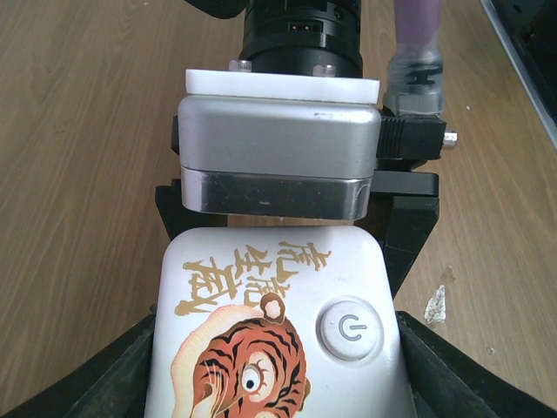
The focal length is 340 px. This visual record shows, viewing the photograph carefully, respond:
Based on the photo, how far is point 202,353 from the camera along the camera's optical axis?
73mm

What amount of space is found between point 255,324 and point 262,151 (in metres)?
0.038

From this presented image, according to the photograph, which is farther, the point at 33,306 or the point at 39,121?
the point at 39,121

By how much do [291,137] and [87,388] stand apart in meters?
0.061

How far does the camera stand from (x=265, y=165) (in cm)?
7.5

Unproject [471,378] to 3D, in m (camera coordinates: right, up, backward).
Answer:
(0.035, -0.030, -0.061)

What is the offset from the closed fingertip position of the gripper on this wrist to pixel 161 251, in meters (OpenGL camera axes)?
(-0.084, 0.006, -0.150)

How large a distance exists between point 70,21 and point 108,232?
0.912 feet

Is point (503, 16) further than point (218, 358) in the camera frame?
Yes

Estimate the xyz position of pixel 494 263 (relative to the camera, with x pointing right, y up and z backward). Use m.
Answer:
(0.156, -0.036, -0.243)

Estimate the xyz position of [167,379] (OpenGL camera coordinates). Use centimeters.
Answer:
(-2.3, -3.5, -7.1)

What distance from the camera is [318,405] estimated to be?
64 mm

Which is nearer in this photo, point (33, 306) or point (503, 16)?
point (33, 306)

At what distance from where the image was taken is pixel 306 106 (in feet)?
0.234

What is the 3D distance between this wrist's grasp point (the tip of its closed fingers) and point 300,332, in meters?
0.022

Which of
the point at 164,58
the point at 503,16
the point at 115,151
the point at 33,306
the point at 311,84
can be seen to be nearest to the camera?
the point at 311,84

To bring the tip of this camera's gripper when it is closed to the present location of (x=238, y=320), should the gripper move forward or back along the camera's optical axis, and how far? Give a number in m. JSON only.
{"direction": "back", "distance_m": 0.019}

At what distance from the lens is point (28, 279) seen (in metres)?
0.234

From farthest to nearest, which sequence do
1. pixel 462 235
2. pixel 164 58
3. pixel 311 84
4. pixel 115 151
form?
pixel 164 58 → pixel 115 151 → pixel 462 235 → pixel 311 84

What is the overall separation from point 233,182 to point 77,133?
11.10 inches

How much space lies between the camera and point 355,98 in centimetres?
7.2

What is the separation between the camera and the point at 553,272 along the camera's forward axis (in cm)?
24.0

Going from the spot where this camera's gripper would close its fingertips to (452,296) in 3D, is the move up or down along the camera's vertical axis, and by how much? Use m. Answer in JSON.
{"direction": "down", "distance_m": 0.023}

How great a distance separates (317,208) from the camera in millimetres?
78

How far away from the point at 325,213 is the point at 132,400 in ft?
0.192

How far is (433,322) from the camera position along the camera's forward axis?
22.2 cm

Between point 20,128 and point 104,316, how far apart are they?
0.199 meters
